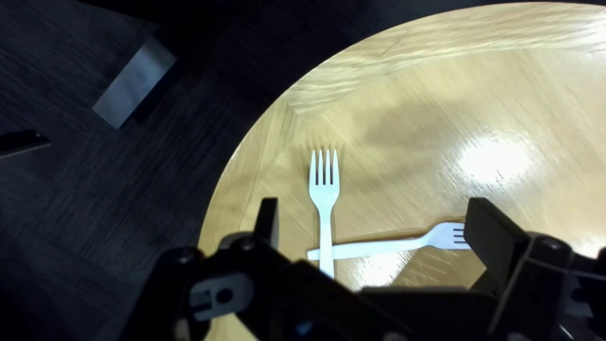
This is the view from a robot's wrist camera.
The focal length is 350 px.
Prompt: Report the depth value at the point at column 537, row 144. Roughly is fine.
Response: 31 cm from the camera.

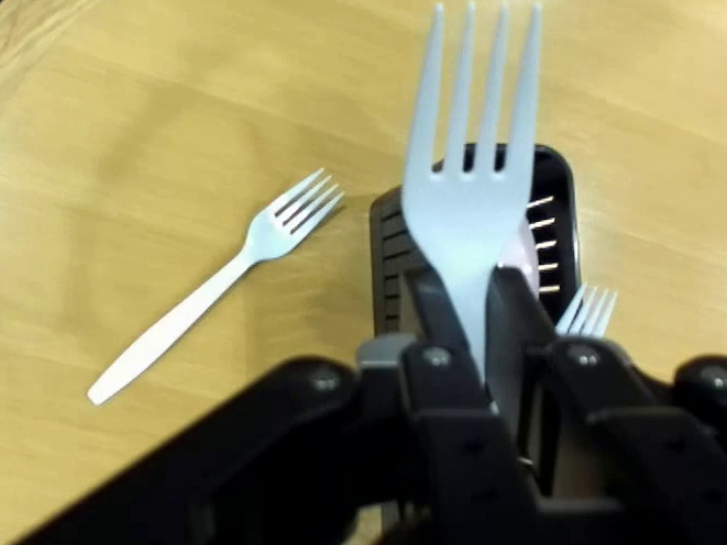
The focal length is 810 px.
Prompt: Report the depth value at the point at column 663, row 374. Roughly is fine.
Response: 52 cm from the camera.

